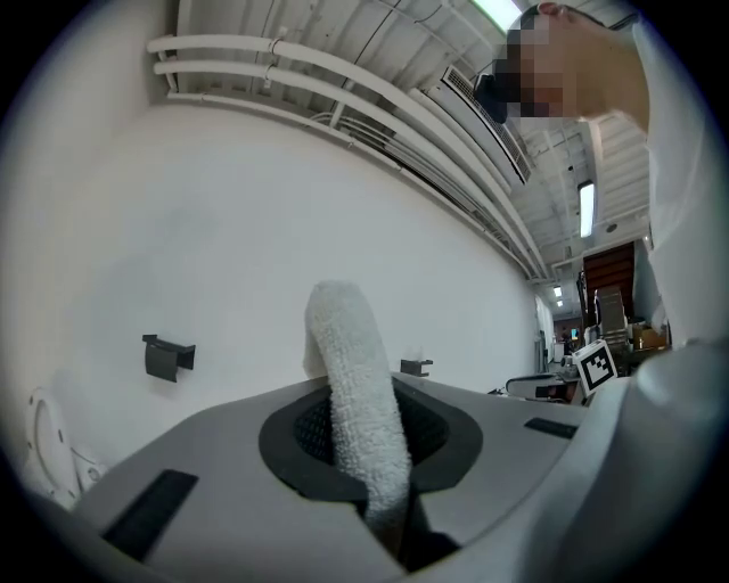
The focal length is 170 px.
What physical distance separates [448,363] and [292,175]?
5.500ft

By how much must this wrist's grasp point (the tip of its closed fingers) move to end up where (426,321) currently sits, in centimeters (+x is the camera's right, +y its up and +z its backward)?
(42.7, -17.5, -102.9)

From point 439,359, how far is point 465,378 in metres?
0.433

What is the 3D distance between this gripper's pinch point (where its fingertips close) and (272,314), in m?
0.724

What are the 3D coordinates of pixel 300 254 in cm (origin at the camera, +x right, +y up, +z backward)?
(-32.0, 17.3, -82.0)

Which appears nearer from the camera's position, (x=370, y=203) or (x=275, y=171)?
(x=275, y=171)

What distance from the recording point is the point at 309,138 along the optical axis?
3.310ft

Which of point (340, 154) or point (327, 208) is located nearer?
point (327, 208)

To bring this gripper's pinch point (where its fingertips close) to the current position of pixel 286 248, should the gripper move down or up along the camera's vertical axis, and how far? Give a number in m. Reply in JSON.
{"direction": "up", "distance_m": 0.252}

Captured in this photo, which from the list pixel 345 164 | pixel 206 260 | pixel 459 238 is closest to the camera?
pixel 206 260

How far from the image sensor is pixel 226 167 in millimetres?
687

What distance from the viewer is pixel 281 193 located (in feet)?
2.729

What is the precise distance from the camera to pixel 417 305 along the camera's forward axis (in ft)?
3.706

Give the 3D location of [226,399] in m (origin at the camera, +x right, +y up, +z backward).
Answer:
(-0.573, -0.460, -0.523)

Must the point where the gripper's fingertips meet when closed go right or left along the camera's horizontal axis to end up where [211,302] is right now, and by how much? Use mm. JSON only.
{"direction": "left", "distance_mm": 653}

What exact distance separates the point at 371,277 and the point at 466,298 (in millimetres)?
1041

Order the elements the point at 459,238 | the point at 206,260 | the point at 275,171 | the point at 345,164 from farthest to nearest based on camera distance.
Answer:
the point at 459,238
the point at 345,164
the point at 275,171
the point at 206,260

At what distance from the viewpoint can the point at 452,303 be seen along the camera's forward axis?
1341 millimetres

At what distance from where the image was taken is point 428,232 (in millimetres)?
1394

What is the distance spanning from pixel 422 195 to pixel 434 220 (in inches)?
11.15

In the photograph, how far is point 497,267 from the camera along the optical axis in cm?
211.5

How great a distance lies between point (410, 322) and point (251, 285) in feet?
3.009

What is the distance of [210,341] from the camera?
551mm

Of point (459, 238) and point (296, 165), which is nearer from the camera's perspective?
point (296, 165)

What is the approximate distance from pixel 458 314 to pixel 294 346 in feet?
4.227

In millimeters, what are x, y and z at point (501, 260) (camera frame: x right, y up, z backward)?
(2225, 465, -2315)

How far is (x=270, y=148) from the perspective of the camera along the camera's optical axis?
0.842 m
